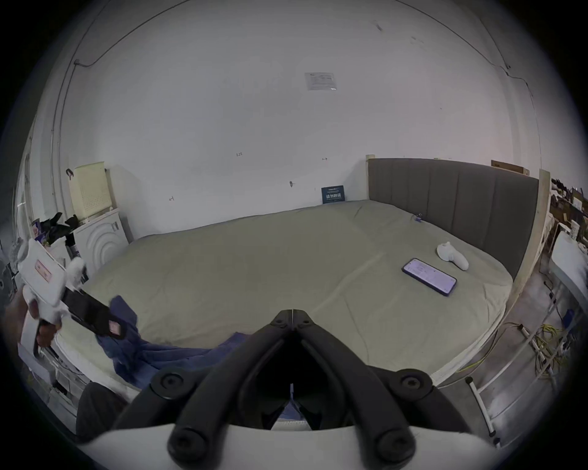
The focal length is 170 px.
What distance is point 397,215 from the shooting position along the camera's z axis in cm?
75.6

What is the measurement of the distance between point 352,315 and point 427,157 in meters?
1.682

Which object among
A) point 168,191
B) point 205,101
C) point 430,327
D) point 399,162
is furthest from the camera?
point 168,191

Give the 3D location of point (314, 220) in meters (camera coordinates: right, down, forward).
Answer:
(0.110, -0.078, 0.927)

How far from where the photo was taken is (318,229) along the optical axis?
0.812 meters

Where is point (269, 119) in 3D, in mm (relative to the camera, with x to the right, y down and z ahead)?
(-173, -824, 1052)

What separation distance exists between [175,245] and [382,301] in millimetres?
1066

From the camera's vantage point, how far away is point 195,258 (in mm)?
691

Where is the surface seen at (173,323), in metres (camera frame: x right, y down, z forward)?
(-0.319, 0.233, 0.350)

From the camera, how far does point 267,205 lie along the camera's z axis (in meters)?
1.276

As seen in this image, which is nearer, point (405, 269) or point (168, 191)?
point (405, 269)

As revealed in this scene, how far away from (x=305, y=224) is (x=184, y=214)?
101.7cm

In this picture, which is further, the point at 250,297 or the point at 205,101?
the point at 205,101

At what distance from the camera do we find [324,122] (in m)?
1.086

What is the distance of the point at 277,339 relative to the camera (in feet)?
0.245

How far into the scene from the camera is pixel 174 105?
90.5 cm

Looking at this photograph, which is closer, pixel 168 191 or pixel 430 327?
pixel 430 327

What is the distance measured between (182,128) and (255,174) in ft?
2.341

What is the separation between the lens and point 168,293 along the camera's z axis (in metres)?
0.471

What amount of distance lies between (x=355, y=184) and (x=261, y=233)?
85.4cm

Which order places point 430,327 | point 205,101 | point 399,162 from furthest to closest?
point 205,101 > point 399,162 > point 430,327

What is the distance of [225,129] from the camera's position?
41.24 inches

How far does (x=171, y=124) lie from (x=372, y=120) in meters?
1.589
